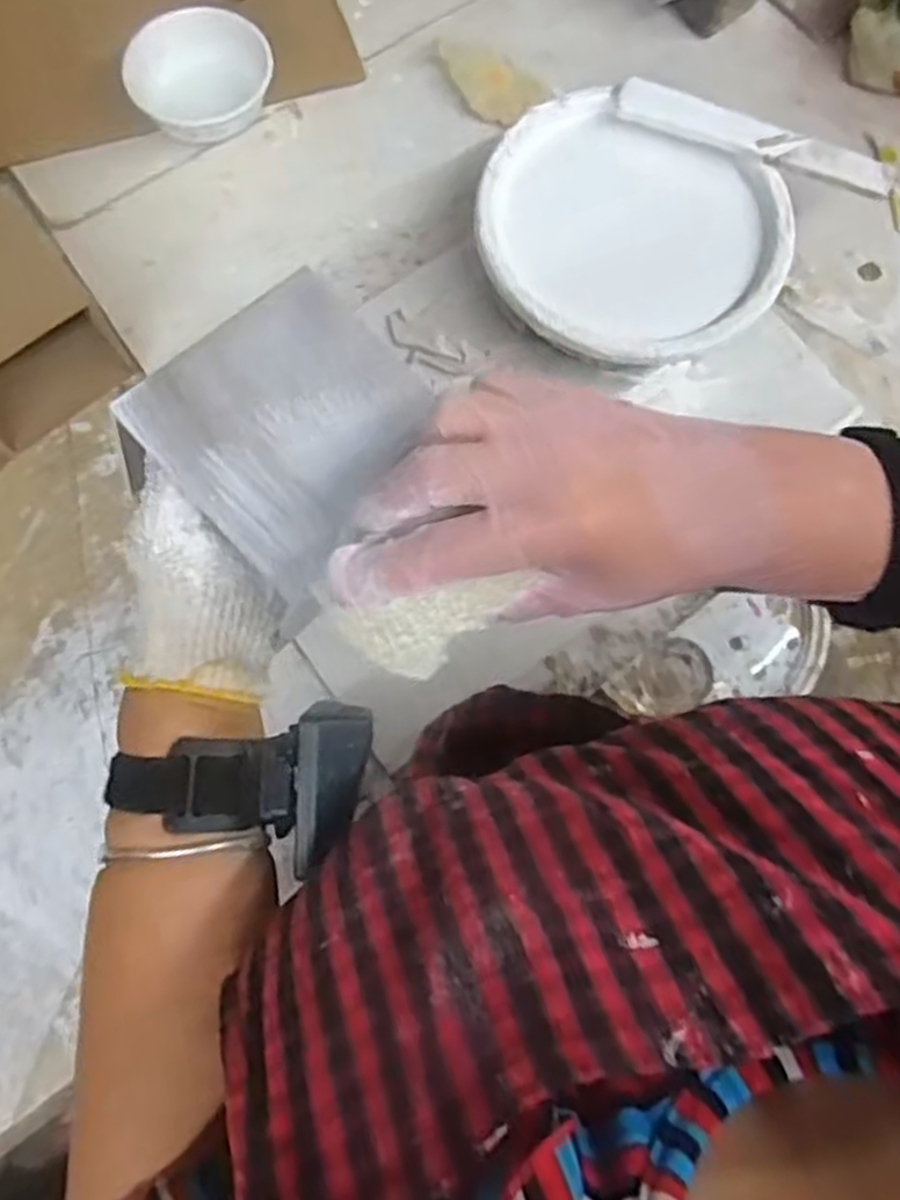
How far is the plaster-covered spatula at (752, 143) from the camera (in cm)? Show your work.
Edge pixels: (615, 95), (894, 187)
Real span ≈ 21.2 cm
Apparent span = √((894 - 615)² + (187 - 95)²) = 294 px
Focal length ≈ 880 px
Depth = focal length × real span / apparent span = 880 × 21.2 / 294 = 63.5 cm
